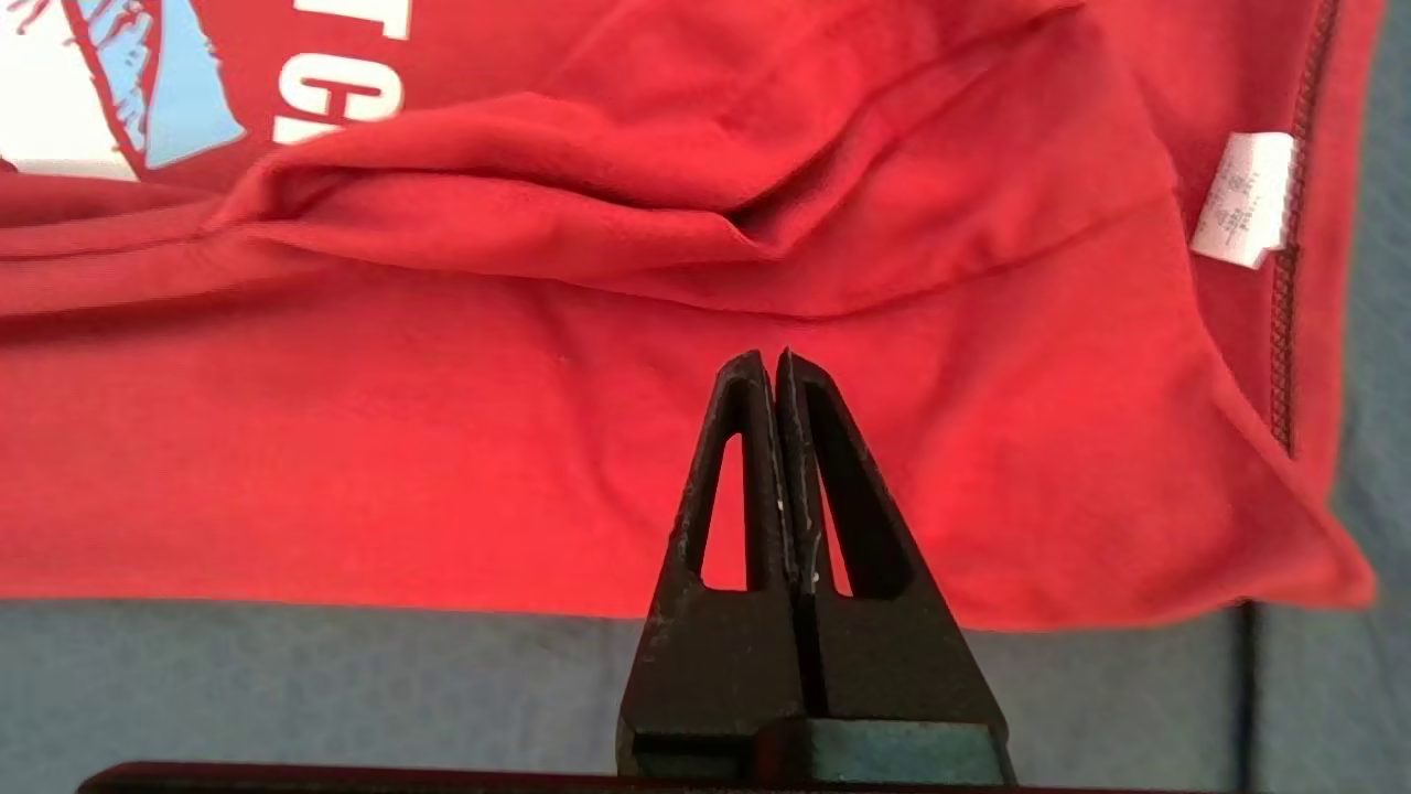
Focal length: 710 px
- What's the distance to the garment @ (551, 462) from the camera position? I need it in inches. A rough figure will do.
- around 6 in
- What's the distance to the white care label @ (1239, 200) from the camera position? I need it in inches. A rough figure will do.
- around 6 in
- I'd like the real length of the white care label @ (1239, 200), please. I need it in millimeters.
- around 29 mm
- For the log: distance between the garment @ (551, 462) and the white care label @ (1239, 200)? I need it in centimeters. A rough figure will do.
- around 16 cm
